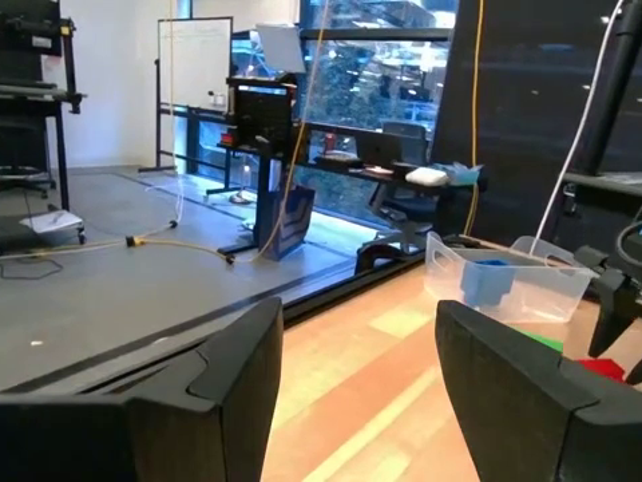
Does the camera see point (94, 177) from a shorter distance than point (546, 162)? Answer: nope
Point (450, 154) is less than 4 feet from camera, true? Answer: nope
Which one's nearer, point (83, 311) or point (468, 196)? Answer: point (83, 311)
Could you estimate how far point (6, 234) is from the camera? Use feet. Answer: 8.4 feet
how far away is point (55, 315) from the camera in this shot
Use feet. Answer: 6.5 feet
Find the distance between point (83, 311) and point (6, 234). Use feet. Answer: 3.3 feet
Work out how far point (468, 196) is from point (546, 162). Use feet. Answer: 1.6 feet
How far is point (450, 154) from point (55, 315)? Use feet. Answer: 7.8 feet
